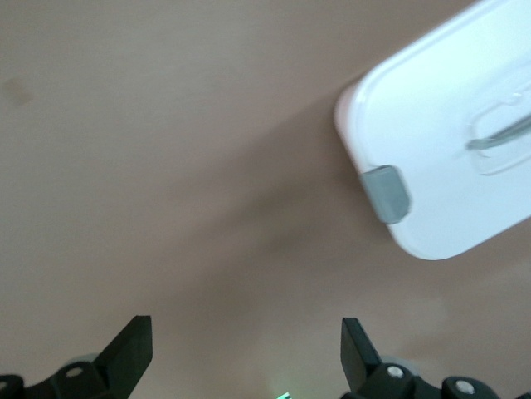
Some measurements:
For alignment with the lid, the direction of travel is right.
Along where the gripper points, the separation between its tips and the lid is 7.3 inches.
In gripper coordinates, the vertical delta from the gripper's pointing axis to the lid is 5.0 inches up.
